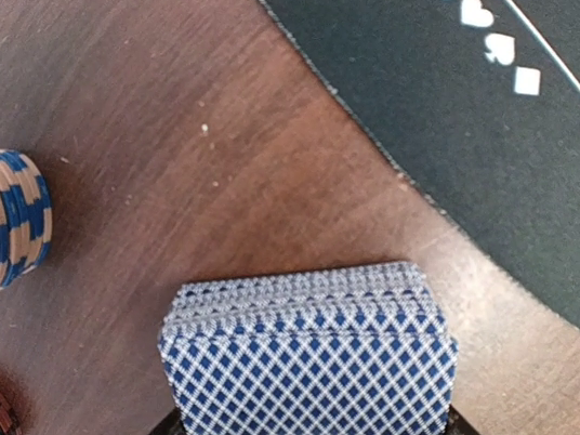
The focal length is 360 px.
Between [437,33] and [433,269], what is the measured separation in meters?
0.059

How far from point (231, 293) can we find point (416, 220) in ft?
0.157

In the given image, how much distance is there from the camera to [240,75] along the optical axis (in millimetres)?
83

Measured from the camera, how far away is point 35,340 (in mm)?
104

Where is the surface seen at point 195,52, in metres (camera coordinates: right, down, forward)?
(-0.024, -0.041, 0.083)

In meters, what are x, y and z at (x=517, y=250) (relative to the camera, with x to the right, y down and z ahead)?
(0.058, 0.008, 0.081)

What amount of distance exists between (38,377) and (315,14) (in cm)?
15.1

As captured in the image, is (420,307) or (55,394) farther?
(55,394)

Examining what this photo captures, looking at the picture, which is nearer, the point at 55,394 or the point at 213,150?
the point at 213,150

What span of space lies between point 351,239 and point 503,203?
0.040 m

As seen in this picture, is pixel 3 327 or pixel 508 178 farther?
pixel 3 327

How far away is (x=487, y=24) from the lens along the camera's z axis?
0.238 ft

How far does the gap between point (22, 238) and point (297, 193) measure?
0.251 ft

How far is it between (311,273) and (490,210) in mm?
47

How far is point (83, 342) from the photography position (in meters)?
0.101

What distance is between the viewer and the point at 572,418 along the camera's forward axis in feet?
0.292

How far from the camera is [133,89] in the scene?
87mm

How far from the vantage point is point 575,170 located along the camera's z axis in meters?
0.076

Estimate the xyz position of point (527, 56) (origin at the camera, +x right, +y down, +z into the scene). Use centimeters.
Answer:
(5.9, -4.1, 7.2)

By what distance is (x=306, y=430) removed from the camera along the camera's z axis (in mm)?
71

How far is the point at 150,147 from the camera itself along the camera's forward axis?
8.9 centimetres
